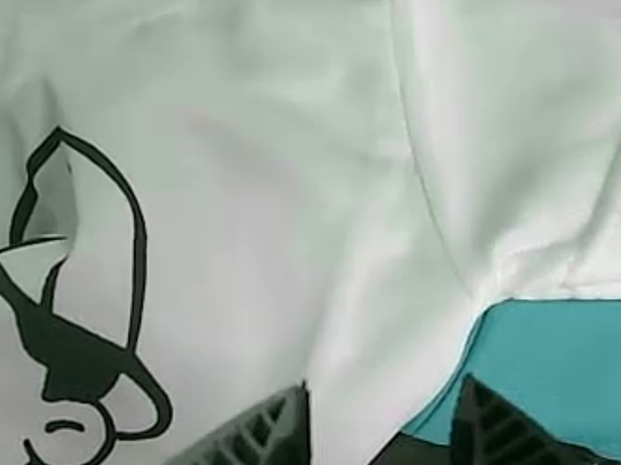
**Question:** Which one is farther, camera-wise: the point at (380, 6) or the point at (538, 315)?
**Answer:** point at (380, 6)

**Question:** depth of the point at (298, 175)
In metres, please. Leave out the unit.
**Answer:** 0.212

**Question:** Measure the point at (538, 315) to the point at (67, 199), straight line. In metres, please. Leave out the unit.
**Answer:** 0.119

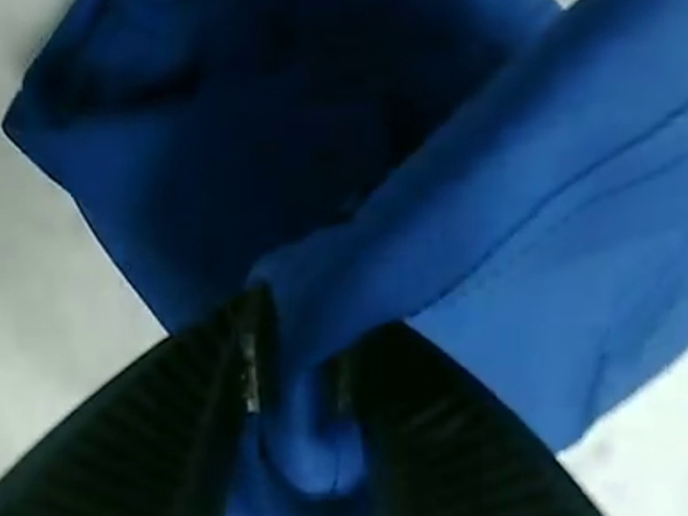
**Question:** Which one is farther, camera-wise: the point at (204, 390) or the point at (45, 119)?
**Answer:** point at (45, 119)

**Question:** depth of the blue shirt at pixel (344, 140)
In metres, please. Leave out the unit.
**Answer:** 0.187

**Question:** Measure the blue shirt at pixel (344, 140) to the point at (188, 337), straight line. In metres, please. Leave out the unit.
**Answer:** 0.080

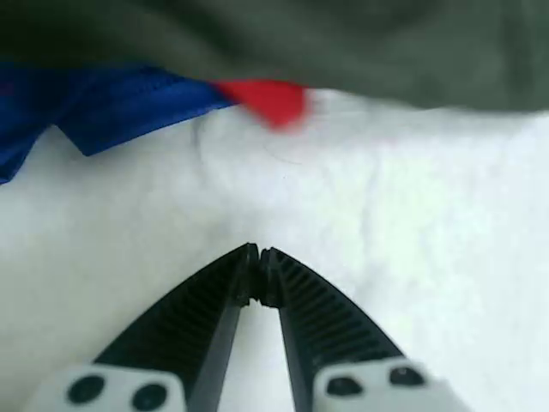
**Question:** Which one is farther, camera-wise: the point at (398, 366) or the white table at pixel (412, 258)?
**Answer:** white table at pixel (412, 258)

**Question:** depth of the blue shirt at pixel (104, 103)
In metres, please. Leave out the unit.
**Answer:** 0.140

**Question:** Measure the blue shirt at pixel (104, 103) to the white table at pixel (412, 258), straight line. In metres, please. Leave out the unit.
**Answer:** 0.126

